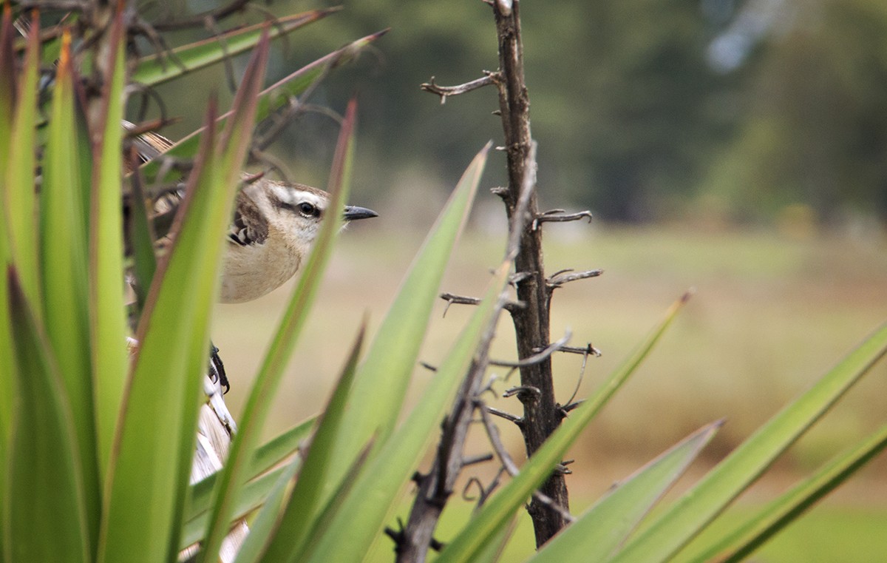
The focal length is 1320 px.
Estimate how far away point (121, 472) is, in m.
0.23
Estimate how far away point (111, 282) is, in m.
0.23
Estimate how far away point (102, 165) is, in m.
0.23
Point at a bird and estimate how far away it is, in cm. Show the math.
Location: (251, 231)
Edges: (123, 124), (301, 260)
Apparent span = sqrt((301 - 123)^2 + (260 - 124)^2) = 224 px
Real span: about 7.5 cm
Depth = focal length * real span / apparent span = 1320 * 7.5 / 224 = 44.2 cm
